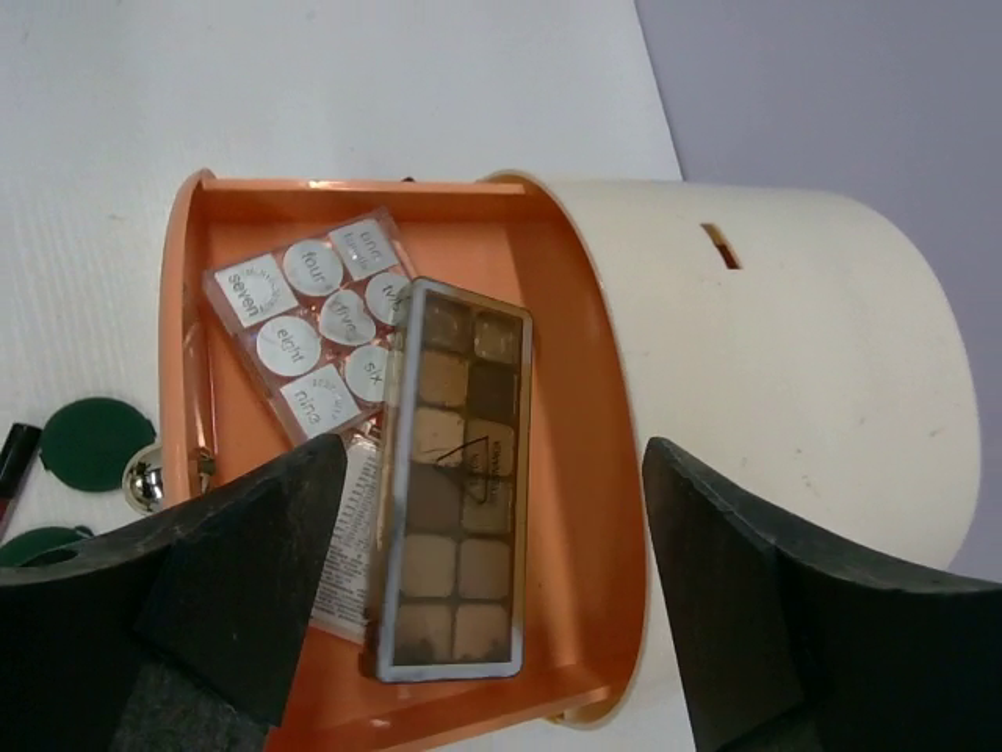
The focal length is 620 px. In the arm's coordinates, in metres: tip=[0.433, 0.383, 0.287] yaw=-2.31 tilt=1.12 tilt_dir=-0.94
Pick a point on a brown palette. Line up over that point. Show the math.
Brown palette: at (456, 488)
Where the gripper would land: (434, 462)
Error right in the picture ≈ 0.007 m
Error up in the picture ≈ -0.008 m
Picture right, in the arm's axes = (cos(yaw), sin(yaw)) = (cos(-2.31), sin(-2.31)) = (-0.674, -0.739)
Picture up, in the arm's axes = (-sin(yaw), cos(yaw)) = (0.739, -0.674)
Move = error right × picture right + error up × picture up = 0.007 × (-0.674, -0.739) + (-0.008) × (0.739, -0.674) = (-0.011, 0.000) m
Target = tip + move = (0.433, 0.383) + (-0.011, 0.000) = (0.422, 0.383) m
Length of the move = √((-0.011)² + 0.000²) = 0.011 m
Lined up already (within 0.02 m)? 0.011 < 0.02, so yes
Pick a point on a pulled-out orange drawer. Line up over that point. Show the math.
Pulled-out orange drawer: at (595, 472)
Where the gripper would land: (434, 462)
Error right in the picture ≈ 0.075 m
Error up in the picture ≈ -0.001 m
Picture right, in the arm's axes = (cos(yaw), sin(yaw)) = (cos(-2.31), sin(-2.31)) = (-0.674, -0.739)
Picture up, in the arm's axes = (-sin(yaw), cos(yaw)) = (0.739, -0.674)
Move = error right × picture right + error up × picture up = 0.075 × (-0.674, -0.739) + (-0.001) × (0.739, -0.674) = (-0.051, -0.055) m
Target = tip + move = (0.433, 0.383) + (-0.051, -0.055) = (0.382, 0.328) m
Length of the move = √((-0.051)² + (-0.055)²) = 0.075 m
Lined up already (within 0.02 m)? 0.075 ≥ 0.02, so no
